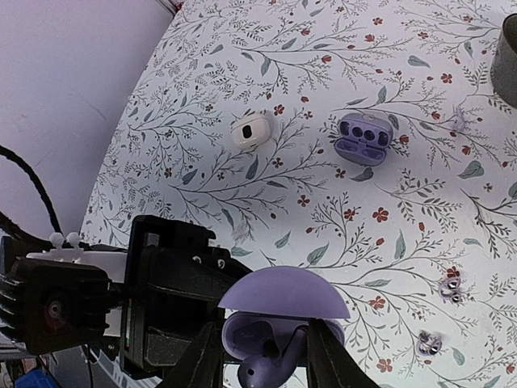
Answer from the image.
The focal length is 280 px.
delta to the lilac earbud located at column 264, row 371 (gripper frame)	Right 0.0 in / down 0.5 in / back 0.4 in
